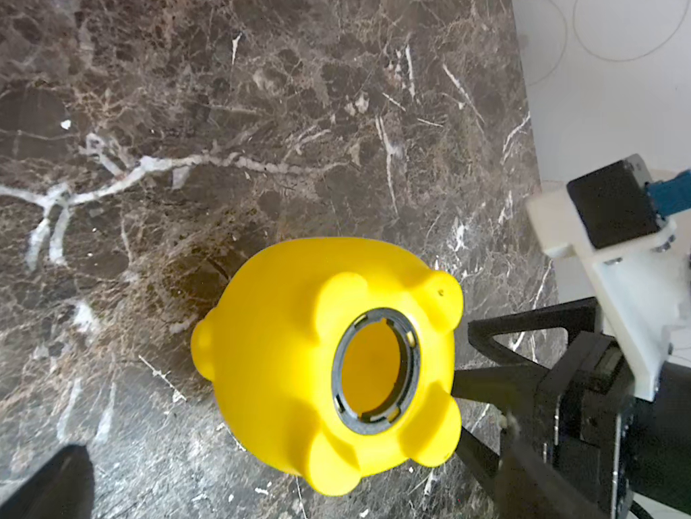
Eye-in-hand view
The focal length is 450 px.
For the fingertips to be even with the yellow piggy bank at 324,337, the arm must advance 5.2cm.
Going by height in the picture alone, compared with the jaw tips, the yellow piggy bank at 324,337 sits higher.
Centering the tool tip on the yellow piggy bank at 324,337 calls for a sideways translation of 1.0cm right.
